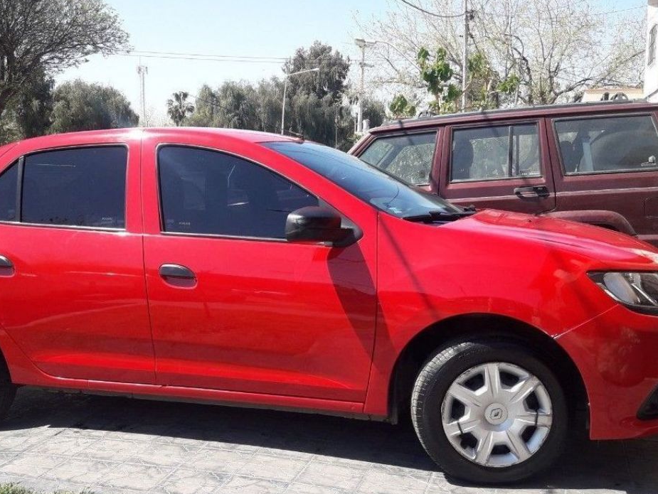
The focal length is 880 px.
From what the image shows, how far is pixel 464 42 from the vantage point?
23234mm

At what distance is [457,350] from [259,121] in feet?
223

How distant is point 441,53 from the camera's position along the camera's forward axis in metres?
24.0

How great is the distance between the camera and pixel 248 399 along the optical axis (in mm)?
4454

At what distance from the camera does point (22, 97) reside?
149 feet

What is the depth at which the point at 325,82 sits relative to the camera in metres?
75.3

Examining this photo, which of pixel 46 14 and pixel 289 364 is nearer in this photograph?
pixel 289 364

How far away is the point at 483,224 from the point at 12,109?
45279mm

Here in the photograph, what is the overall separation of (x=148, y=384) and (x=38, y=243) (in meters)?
0.98

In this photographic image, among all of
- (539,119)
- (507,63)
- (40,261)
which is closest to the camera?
(40,261)

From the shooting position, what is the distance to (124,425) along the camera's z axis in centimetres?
506

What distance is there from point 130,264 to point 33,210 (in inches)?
30.4

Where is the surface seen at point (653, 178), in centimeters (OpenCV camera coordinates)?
(249, -52, 695)

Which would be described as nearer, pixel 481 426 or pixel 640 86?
pixel 481 426

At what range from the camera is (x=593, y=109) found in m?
7.10

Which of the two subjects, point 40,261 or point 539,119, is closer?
point 40,261

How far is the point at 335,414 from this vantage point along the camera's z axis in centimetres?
435

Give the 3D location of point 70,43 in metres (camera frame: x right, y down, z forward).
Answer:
(-10.80, -8.51, 36.63)

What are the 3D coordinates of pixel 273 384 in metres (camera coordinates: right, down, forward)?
(-0.28, 0.69, 4.37)

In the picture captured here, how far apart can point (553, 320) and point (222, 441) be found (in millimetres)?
1890

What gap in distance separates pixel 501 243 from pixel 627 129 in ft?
11.3

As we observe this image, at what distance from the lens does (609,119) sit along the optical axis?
7078mm

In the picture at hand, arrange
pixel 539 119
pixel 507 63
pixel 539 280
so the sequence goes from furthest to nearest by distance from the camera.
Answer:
pixel 507 63 → pixel 539 119 → pixel 539 280
